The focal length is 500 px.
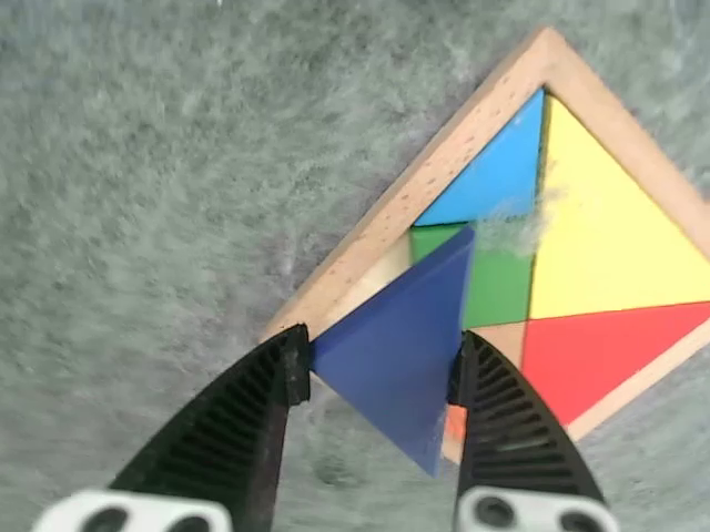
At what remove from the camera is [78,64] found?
12.8 centimetres

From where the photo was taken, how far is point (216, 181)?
147mm

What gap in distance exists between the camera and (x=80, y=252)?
15.1cm

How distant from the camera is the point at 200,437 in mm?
89

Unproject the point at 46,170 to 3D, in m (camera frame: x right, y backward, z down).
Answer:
(-0.083, -0.139, -0.025)

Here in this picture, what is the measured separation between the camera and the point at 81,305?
0.522ft

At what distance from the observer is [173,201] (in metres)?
0.148

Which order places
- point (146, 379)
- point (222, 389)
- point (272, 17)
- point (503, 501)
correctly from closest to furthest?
point (503, 501) < point (222, 389) < point (272, 17) < point (146, 379)

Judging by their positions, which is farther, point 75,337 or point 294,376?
point 75,337

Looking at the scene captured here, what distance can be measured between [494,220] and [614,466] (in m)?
0.159

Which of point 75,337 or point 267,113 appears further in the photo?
point 75,337

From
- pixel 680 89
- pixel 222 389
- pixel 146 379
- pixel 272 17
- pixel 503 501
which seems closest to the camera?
pixel 503 501

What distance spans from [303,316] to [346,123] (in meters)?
0.062

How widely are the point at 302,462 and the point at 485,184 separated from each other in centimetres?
13.4

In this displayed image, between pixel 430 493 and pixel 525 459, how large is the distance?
0.527 ft

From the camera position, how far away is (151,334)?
16.8 cm

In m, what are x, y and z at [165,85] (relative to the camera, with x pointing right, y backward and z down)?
(-0.049, -0.134, -0.046)

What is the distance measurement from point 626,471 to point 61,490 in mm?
249

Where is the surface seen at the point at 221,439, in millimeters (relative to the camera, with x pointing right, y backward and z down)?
(-23, -90, 32)

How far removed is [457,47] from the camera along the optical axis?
0.467 ft

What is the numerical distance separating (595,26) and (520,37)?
2.3cm

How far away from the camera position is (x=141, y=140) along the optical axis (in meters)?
0.139

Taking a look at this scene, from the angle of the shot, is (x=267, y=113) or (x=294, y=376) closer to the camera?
(x=294, y=376)
